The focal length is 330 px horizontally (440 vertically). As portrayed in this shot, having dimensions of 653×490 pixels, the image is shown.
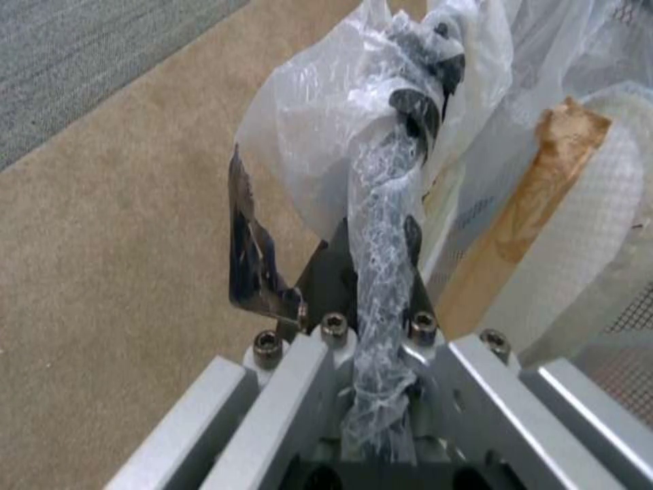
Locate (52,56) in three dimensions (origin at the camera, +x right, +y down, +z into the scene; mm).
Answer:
(-423, -223, 507)

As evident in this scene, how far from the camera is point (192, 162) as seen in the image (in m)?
0.496

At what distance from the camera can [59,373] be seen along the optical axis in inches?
13.49

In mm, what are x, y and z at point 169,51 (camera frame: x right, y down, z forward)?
(-275, -261, 581)

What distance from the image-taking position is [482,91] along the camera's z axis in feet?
0.453

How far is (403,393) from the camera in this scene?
0.313 feet

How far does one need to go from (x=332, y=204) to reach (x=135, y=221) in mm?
386

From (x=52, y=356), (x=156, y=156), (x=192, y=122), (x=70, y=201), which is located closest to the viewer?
(x=52, y=356)

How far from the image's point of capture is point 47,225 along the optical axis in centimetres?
39.9

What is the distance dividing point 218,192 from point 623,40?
450 mm

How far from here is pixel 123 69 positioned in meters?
0.534

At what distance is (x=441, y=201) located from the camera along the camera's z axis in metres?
0.158

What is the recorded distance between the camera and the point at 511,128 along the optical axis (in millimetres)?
156

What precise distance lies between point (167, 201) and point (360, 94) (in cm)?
40.8

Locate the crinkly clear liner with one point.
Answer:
[381,224]

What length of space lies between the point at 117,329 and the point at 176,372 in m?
0.077

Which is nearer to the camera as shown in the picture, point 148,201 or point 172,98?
point 148,201
